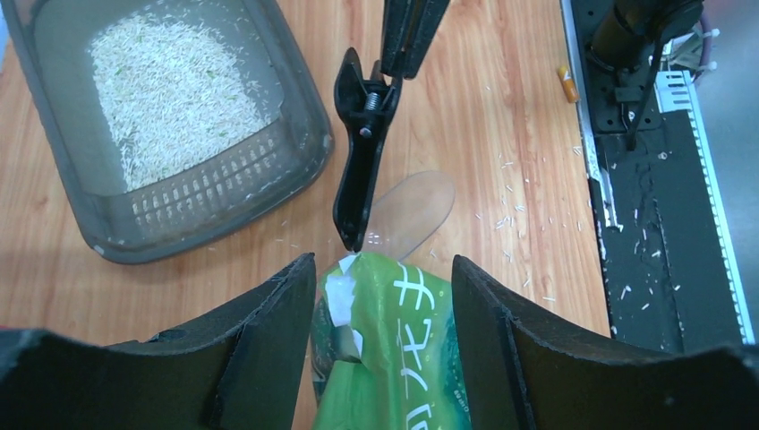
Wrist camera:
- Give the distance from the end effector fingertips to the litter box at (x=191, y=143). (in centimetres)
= 37.9
